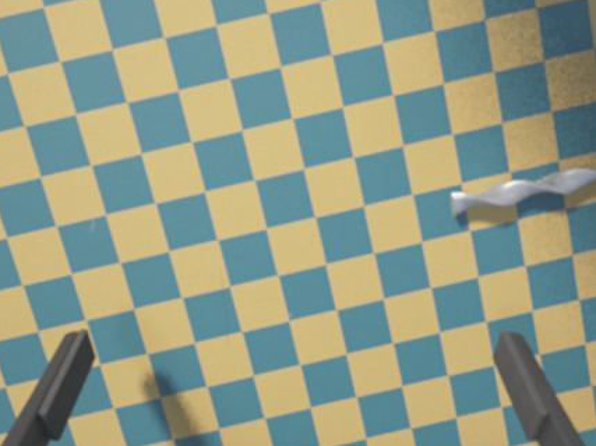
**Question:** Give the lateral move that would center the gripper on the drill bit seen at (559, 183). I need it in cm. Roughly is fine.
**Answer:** right 7

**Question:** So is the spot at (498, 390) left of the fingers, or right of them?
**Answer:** right

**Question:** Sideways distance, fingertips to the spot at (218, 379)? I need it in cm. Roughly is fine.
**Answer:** left 2

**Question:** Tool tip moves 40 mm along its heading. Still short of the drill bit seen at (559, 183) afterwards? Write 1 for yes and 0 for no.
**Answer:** 0

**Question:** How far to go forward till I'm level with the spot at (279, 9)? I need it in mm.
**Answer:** 47

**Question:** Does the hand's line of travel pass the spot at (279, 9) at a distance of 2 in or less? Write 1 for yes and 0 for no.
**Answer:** 0

